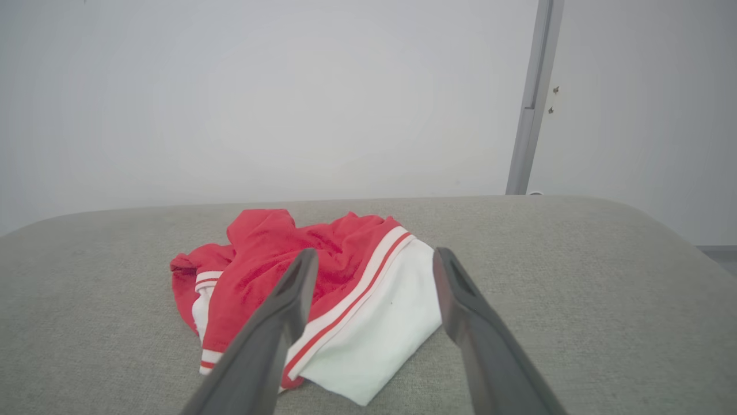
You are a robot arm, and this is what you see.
> Is the spot at pixel column 419, row 191 nearer the camera than the spot at pixel column 479, row 46, or is it the reverse? Answer in a sentence.
Out of the spot at pixel column 419, row 191 and the spot at pixel column 479, row 46, closest to the camera is the spot at pixel column 479, row 46.
> Is the spot at pixel column 57, row 72 more than 50 inches from where the picture was taken? Return a boolean.
False
> Quick one: depth of the spot at pixel column 230, row 178? Round it. Answer in a sentence.
The spot at pixel column 230, row 178 lies at roughly 26 inches from the camera.
> Taking 10 inches as the threshold, is the spot at pixel column 675, row 112 beyond it from the camera? Return a boolean.
True
> Find the distance between the spot at pixel column 652, row 40 and the camera. Round it. Answer in a sentence.
From the lens, the spot at pixel column 652, row 40 is about 20 inches away.
